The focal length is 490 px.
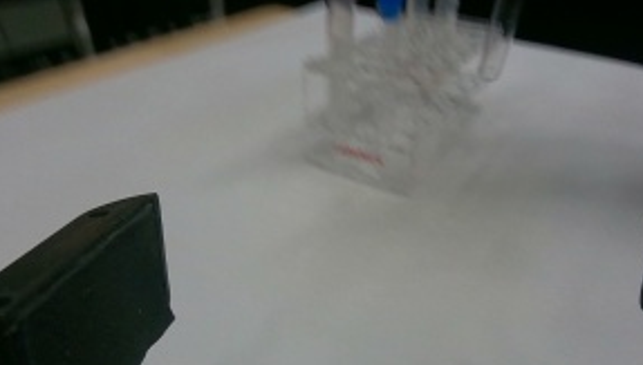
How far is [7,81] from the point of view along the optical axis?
2.021 meters

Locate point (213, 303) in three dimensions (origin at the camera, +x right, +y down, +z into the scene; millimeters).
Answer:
(-52, 59, 239)

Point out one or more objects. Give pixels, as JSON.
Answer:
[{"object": "held tube", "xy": [502, 21]}]

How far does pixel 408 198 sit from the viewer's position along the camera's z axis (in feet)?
1.021

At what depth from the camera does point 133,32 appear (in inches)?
94.76

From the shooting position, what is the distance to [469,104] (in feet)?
1.412

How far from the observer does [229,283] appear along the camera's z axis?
250 millimetres

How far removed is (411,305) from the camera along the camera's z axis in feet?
0.770

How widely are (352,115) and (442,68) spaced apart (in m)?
0.067

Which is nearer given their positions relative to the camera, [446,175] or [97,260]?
[97,260]

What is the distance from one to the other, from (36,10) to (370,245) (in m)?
1.762

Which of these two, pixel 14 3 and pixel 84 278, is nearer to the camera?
pixel 84 278

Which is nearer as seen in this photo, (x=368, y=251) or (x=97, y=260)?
(x=97, y=260)

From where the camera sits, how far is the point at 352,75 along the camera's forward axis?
0.297m

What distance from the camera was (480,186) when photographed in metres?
0.321

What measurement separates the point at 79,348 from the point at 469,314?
196 millimetres

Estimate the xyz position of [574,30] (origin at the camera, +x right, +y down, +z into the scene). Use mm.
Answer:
(473, -285, 880)

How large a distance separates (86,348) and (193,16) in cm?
279.9
